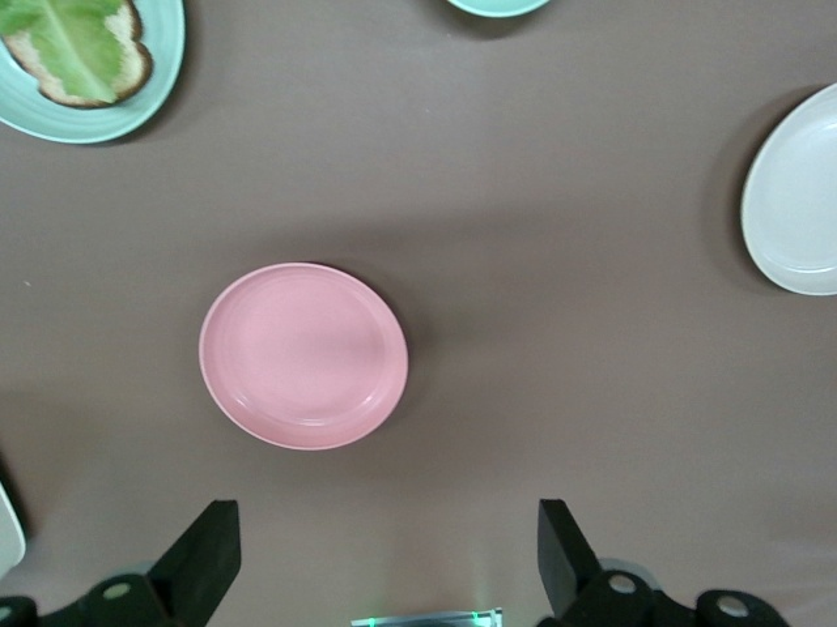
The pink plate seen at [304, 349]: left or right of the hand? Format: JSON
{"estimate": "left"}

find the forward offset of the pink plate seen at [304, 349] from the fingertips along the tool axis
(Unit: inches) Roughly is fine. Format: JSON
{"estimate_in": 13}

